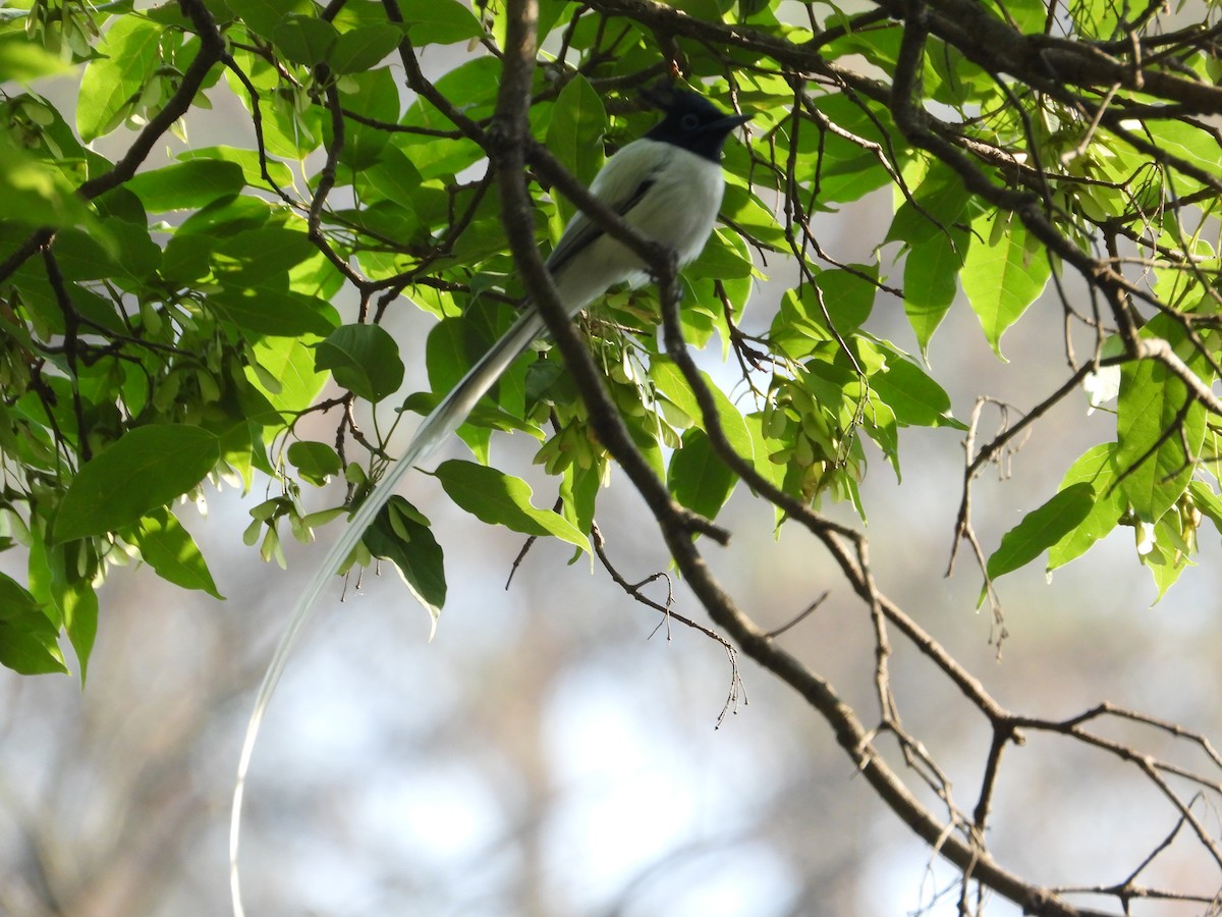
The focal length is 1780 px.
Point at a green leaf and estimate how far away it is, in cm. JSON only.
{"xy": [1155, 438], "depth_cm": 70.9}
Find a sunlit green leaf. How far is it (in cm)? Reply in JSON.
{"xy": [134, 478], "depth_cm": 68.1}
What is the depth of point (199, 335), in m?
0.72
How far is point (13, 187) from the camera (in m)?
0.45
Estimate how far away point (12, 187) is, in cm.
45.0
